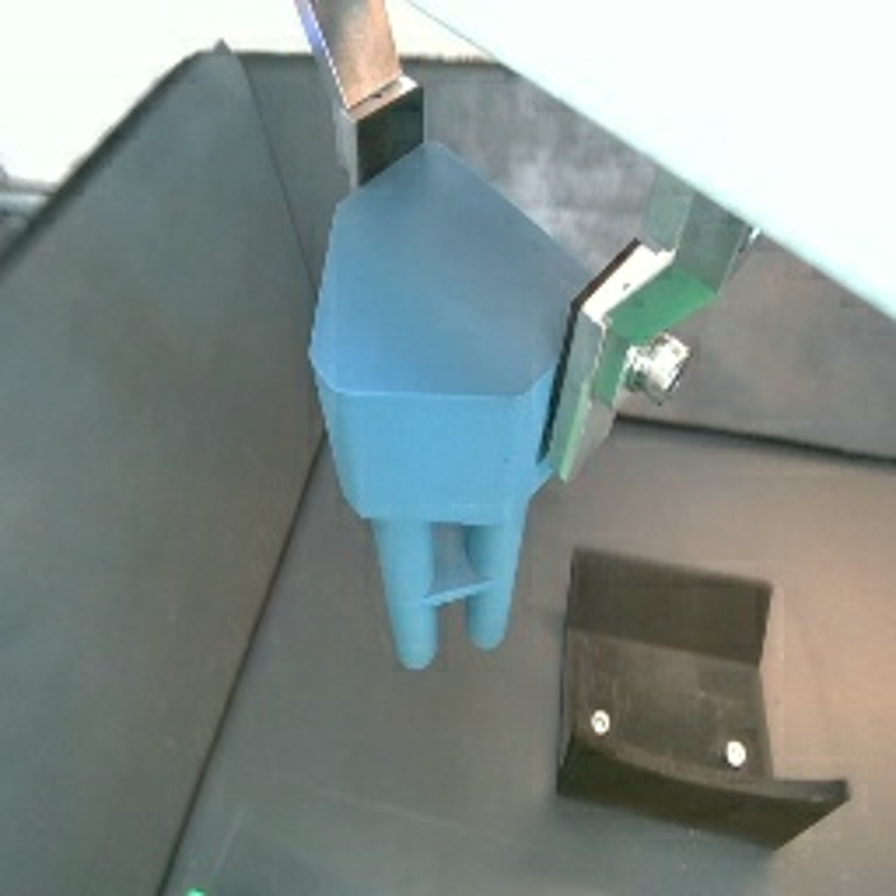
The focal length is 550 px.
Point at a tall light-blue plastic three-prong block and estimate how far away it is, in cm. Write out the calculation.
Pixel: (439, 327)
Edges: (319, 385), (545, 430)
Size in pixels = √((545 - 319)² + (430 - 385)²) = 230 px
Actual size ≈ 6.1 cm
Depth = focal length · actual size / size in pixels = 550 · 6.1 / 230 = 14.6 cm
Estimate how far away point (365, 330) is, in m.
0.138
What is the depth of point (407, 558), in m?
0.199
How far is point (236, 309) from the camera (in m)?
0.416
